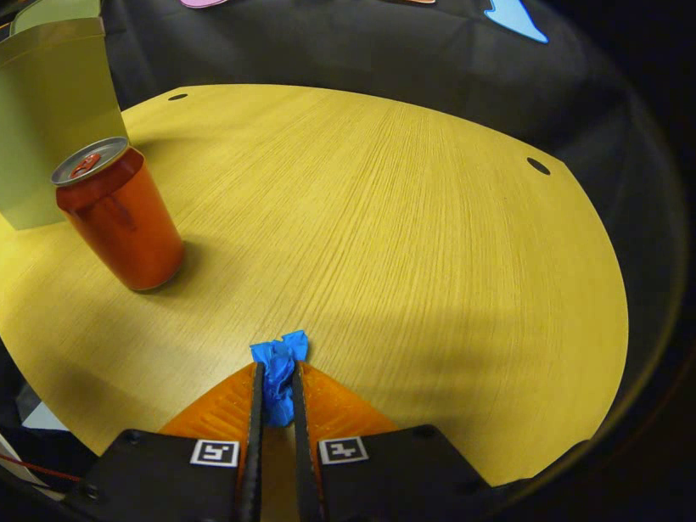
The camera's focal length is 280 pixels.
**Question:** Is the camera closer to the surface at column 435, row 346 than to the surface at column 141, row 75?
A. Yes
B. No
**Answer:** A.

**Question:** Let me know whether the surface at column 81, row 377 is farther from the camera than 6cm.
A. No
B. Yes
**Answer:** B.

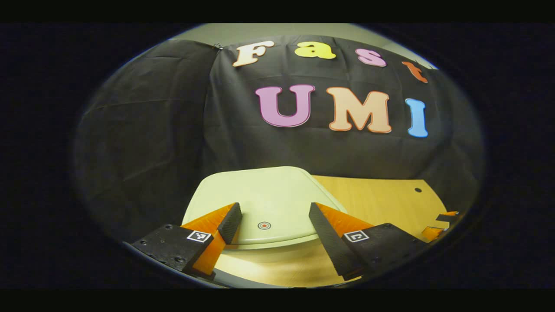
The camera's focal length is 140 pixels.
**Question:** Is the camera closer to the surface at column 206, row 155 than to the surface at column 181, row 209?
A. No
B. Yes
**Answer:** A.

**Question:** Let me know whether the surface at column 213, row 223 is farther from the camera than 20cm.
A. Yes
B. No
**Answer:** B.

